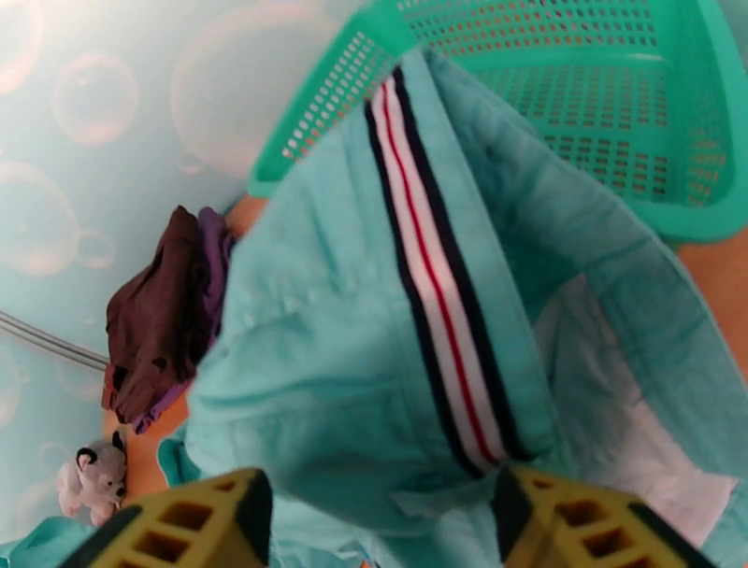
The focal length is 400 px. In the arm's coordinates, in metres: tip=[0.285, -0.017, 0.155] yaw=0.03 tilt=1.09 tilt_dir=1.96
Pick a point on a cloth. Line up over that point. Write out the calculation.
Cloth: at (450, 308)
Where the gripper would land: (531, 478)
Gap right in the picture ≈ 0.021 m, ignoring height (the point only appears left of the landing spot because of the viewpoint)
Gap up in the picture ≈ 0.042 m
Picture right, in the arm's axes = (cos(yaw), sin(yaw)) = (cos(0.03), sin(0.03)) = (1.000, 0.030)
Picture up, in the arm's axes = (-sin(yaw), cos(yaw)) = (-0.030, 1.000)
Move = gap right × picture right + gap up × picture up = 0.021 × (1.000, 0.030) + 0.042 × (-0.030, 1.000) = (0.020, 0.043) m
Target = tip + move = (0.285, -0.017) + (0.020, 0.043) = (0.305, 0.026) m
Distance to move = √(0.020² + 0.043²) = 0.047 m
Lined up before moving (within 0.02 m)? 0.047 ≥ 0.02, so no
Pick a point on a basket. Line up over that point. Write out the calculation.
Basket: at (632, 87)
Where the gripper would land: (531, 478)
Gap right in the picture ≈ 0.152 m
Gap up in the picture ≈ 0.254 m
Picture right, in the arm's axes = (cos(yaw), sin(yaw)) = (cos(0.03), sin(0.03)) = (1.000, 0.030)
Picture up, in the arm's axes = (-sin(yaw), cos(yaw)) = (-0.030, 1.000)
Move = gap right × picture right + gap up × picture up = 0.152 × (1.000, 0.030) + 0.254 × (-0.030, 1.000) = (0.144, 0.259) m
Target = tip + move = (0.285, -0.017) + (0.144, 0.259) = (0.429, 0.242) m
Distance to move = √(0.144² + 0.259²) = 0.296 m
Lined up before moving (within 0.02 m)? 0.296 ≥ 0.02, so no
